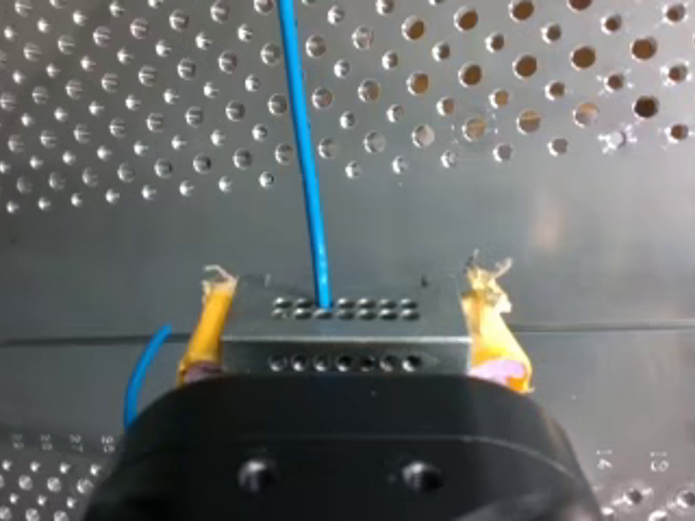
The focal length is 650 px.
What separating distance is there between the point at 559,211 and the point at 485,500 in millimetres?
220

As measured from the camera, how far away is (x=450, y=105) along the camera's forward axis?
0.915 feet

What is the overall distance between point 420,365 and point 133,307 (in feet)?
0.900

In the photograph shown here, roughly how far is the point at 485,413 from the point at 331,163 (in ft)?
0.751

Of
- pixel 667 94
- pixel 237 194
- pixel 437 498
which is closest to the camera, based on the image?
pixel 437 498

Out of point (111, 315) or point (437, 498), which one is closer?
point (437, 498)

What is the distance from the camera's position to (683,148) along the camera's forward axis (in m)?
0.252

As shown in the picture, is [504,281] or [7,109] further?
[7,109]

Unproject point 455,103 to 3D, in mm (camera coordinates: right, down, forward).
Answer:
(45, -66, 278)

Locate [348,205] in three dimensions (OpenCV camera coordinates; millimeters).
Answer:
(0, -25, 301)

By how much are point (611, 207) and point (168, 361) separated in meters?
0.231

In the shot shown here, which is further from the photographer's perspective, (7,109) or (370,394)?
(7,109)

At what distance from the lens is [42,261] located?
1.196 ft

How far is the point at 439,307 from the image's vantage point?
0.112 m

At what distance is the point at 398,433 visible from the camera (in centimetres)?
7.8

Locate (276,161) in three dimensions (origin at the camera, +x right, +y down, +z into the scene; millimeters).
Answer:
(-33, -47, 309)

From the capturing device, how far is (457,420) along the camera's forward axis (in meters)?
0.081

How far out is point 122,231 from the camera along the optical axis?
343 millimetres

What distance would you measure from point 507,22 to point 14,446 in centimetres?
36.2

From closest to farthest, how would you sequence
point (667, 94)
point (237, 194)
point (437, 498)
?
point (437, 498) < point (667, 94) < point (237, 194)

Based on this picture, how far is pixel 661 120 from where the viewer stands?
0.253 m

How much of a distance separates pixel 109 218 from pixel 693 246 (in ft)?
0.902

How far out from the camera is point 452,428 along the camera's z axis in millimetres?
79
